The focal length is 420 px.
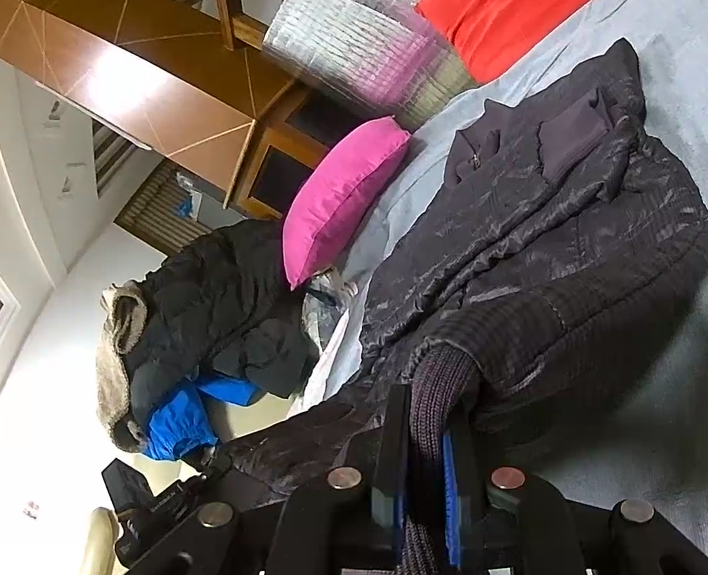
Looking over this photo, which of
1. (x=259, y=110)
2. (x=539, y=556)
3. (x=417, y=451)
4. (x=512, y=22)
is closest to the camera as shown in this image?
(x=539, y=556)

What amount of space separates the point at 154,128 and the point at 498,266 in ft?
4.277

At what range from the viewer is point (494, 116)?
0.562 metres

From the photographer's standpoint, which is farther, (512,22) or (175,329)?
(175,329)

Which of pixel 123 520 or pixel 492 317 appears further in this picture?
pixel 123 520

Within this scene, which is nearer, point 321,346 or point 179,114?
point 321,346

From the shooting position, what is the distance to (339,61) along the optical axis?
1.076 meters

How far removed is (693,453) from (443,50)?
1.078m

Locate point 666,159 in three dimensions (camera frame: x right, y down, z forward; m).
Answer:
(0.224, -0.095, 0.234)

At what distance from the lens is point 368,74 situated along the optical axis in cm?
108.7

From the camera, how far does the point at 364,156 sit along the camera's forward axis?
77.9cm

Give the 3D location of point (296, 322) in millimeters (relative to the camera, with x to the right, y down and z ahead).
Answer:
(-138, 83, 996)

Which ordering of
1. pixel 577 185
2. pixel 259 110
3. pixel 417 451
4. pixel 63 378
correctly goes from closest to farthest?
pixel 417 451 < pixel 577 185 < pixel 259 110 < pixel 63 378

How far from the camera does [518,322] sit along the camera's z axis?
0.120 m

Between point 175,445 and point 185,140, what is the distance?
936mm

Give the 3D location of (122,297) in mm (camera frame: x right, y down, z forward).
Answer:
(-576, 26, 927)

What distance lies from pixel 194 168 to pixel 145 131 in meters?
0.239

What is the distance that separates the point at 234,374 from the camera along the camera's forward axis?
35.94 inches

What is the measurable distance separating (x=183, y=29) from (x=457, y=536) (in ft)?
4.946

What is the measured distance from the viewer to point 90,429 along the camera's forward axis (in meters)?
3.254

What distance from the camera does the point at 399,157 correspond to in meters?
0.778

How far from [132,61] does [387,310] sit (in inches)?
45.44

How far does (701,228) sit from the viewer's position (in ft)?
0.606
